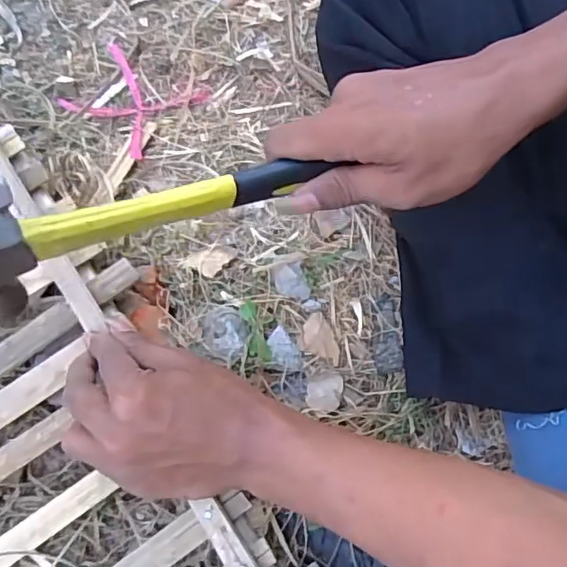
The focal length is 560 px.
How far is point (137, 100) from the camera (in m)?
0.459
